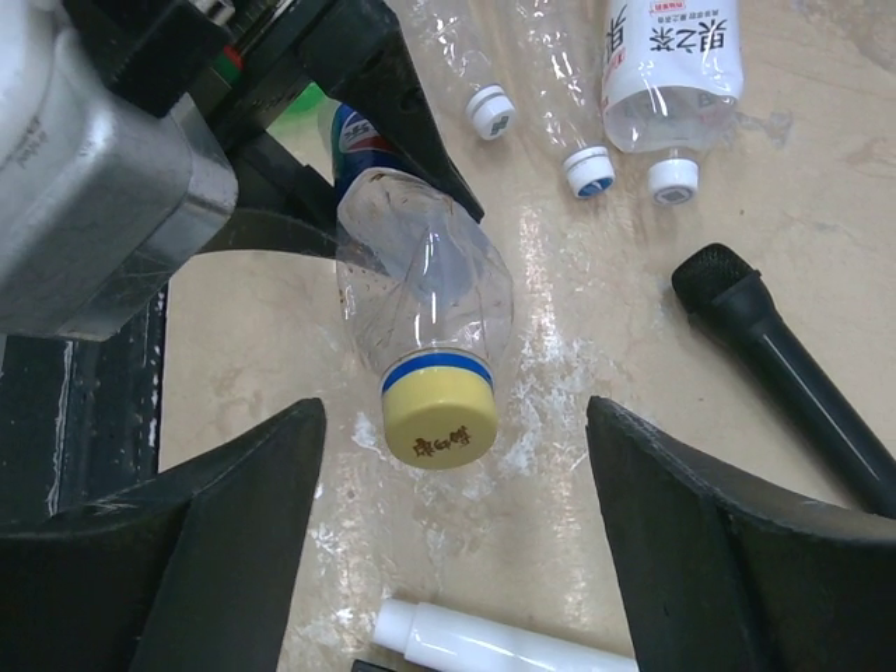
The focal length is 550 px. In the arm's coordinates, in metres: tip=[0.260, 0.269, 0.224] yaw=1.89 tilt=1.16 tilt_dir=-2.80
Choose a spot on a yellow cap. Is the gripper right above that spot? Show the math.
Yellow cap: pixel (440, 413)
Going straight down, the gripper lands at: (453, 410)
Error right in the image: about -0.002 m
Error up in the image: about -0.003 m
Image right, in the arm's axes = (cos(yaw), sin(yaw)) = (cos(1.89), sin(1.89)) = (-0.314, 0.949)
Image up, in the arm's axes = (-sin(yaw), cos(yaw)) = (-0.949, -0.314)
Move = error right * image right + error up * image up = -0.002 * (-0.314, 0.949) + (-0.003) * (-0.949, -0.314) = (0.003, -0.001) m
New position = tip + move = (0.260, 0.269) + (0.003, -0.001) = (0.263, 0.268) m
Length of the move = sqrt(0.003^2 + (-0.001)^2) = 0.003 m
Lined up (within 0.02 m)? 0.003 < 0.02, so yes
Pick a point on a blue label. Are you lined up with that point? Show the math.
Blue label: pixel (359, 147)
Going straight down, the gripper lands at: (453, 410)
Error right in the image: about -0.037 m
Error up in the image: about 0.102 m
Image right, in the arm's axes = (cos(yaw), sin(yaw)) = (cos(1.89), sin(1.89)) = (-0.314, 0.949)
Image up, in the arm's axes = (-sin(yaw), cos(yaw)) = (-0.949, -0.314)
Move = error right * image right + error up * image up = -0.037 * (-0.314, 0.949) + 0.102 * (-0.949, -0.314) = (-0.085, -0.067) m
New position = tip + move = (0.260, 0.269) + (-0.085, -0.067) = (0.175, 0.202) m
Length of the move = sqrt((-0.085)^2 + (-0.067)^2) = 0.108 m
Lined up (within 0.02 m)? 0.108 >= 0.02, so no
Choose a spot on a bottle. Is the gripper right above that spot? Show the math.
Bottle: pixel (674, 73)
Going straight down, the gripper lands at: (453, 410)
Error right in the image: about 0.126 m
Error up in the image: about 0.227 m
Image right, in the arm's axes = (cos(yaw), sin(yaw)) = (cos(1.89), sin(1.89)) = (-0.314, 0.949)
Image up, in the arm's axes = (-sin(yaw), cos(yaw)) = (-0.949, -0.314)
Move = error right * image right + error up * image up = 0.126 * (-0.314, 0.949) + 0.227 * (-0.949, -0.314) = (-0.255, 0.048) m
New position = tip + move = (0.260, 0.269) + (-0.255, 0.048) = (0.005, 0.317) m
Length of the move = sqrt((-0.255)^2 + 0.048^2) = 0.259 m
Lined up (within 0.02 m)? 0.259 >= 0.02, so no
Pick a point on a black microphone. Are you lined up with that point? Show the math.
Black microphone: pixel (723, 294)
Going straight down, the gripper lands at: (453, 410)
Error right in the image: about 0.150 m
Error up in the image: about 0.096 m
Image right, in the arm's axes = (cos(yaw), sin(yaw)) = (cos(1.89), sin(1.89)) = (-0.314, 0.949)
Image up, in the arm's axes = (-sin(yaw), cos(yaw)) = (-0.949, -0.314)
Move = error right * image right + error up * image up = 0.150 * (-0.314, 0.949) + 0.096 * (-0.949, -0.314) = (-0.138, 0.112) m
New position = tip + move = (0.260, 0.269) + (-0.138, 0.112) = (0.122, 0.381) m
Length of the move = sqrt((-0.138)^2 + 0.112^2) = 0.178 m
Lined up (within 0.02 m)? 0.178 >= 0.02, so no
